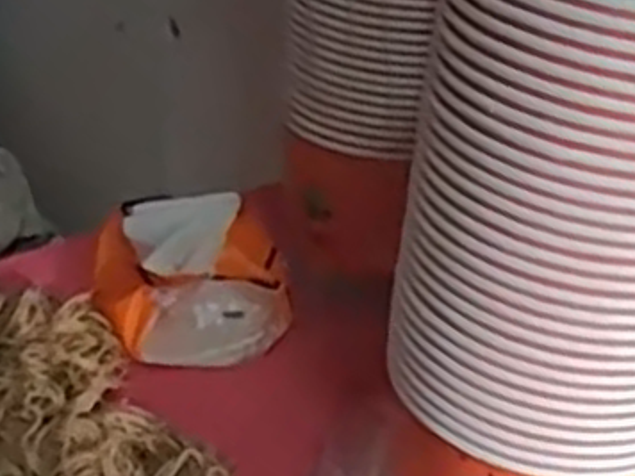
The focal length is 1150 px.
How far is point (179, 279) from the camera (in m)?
0.763
